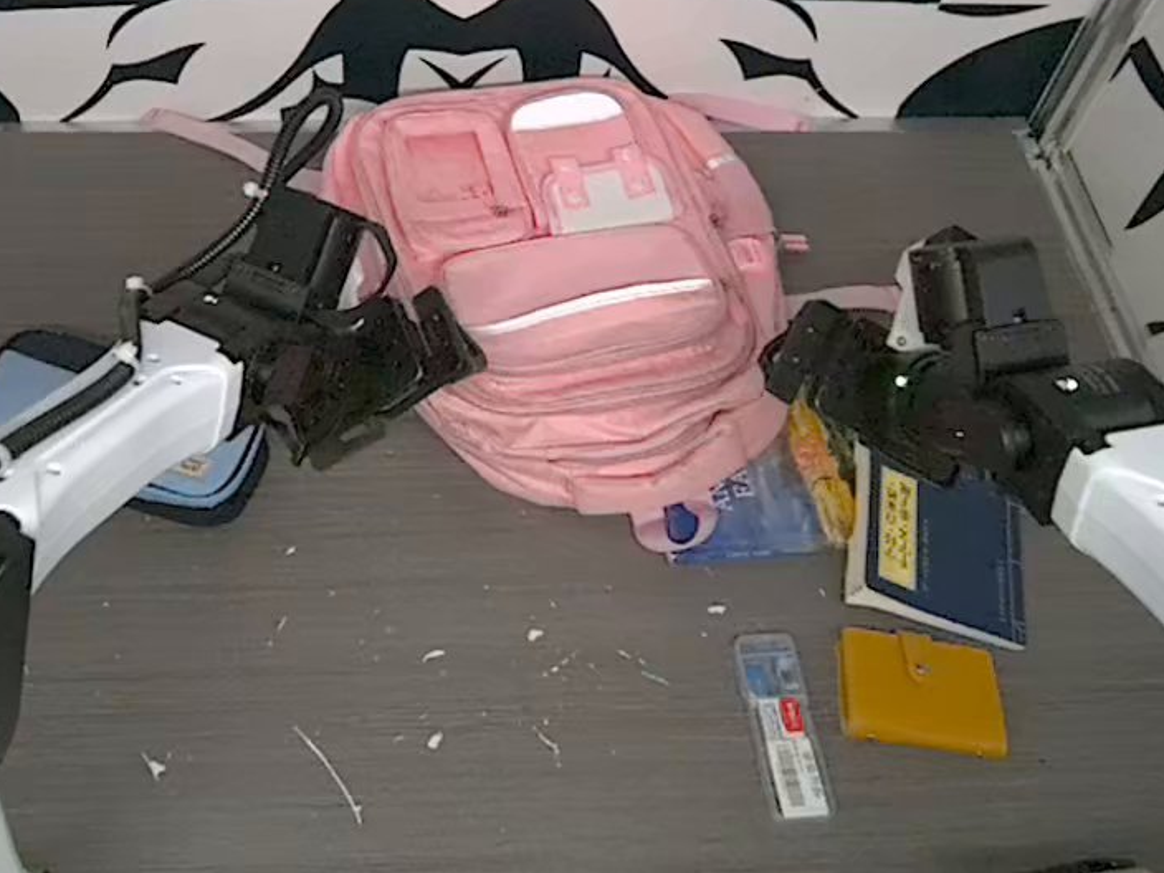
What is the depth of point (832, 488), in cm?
98.1
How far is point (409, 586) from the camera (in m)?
0.943
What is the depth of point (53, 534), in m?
0.539
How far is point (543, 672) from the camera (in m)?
0.899
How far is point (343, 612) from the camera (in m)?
0.927
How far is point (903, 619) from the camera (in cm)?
90.9
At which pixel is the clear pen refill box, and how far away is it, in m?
(781, 718), 0.857 m
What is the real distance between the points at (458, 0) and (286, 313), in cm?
54.3
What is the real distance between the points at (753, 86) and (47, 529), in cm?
93.8
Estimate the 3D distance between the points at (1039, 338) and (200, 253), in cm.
46.2
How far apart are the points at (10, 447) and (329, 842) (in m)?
0.442
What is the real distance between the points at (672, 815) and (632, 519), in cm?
21.4
